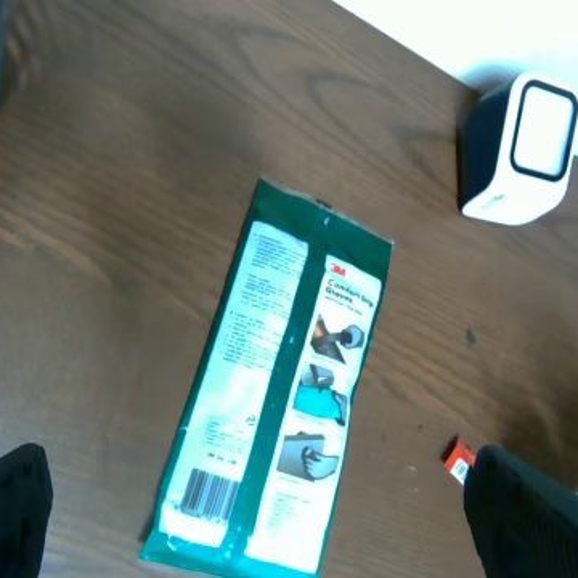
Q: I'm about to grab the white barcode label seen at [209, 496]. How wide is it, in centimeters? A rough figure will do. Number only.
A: 3
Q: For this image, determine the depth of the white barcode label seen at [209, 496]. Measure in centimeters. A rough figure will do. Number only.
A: 37
